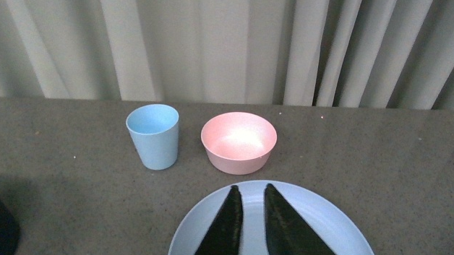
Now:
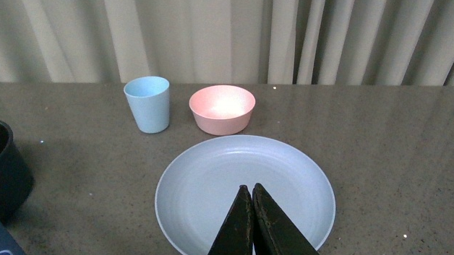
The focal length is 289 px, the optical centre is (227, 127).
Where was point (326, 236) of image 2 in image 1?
out of view
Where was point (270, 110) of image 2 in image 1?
[290, 139]
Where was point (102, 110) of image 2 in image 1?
[100, 137]
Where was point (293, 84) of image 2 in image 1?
[313, 106]
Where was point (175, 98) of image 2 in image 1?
[183, 123]
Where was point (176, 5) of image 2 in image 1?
[185, 17]
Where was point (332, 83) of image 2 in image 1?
[356, 105]
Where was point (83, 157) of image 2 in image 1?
[79, 201]
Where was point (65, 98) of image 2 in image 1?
[59, 119]
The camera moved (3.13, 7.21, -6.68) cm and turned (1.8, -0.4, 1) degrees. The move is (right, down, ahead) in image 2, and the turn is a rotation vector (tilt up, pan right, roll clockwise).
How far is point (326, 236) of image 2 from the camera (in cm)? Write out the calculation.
Same point in image 1: out of view, so can't triangulate
Depth by eye ≈ 31.0 cm
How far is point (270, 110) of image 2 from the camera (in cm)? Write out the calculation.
Same point in image 1: (290, 139)
Lens distortion: small
Corrected for the turn = (290, 139) rotated by (-1.8, 0.4, -1) degrees = (293, 147)
Parallax in y = 147 - 110 = 37 px
Pixels from centre = 147 - 127 = 20 px
Depth = (focal length × move down - pixels from centre × move ahead) / parallax = (289 × 7.21 - 20 × (-6.68)) / 37 = (2083.69 - (-133.6)) / 37 = 2217.29 / 37 = 59.9 cm
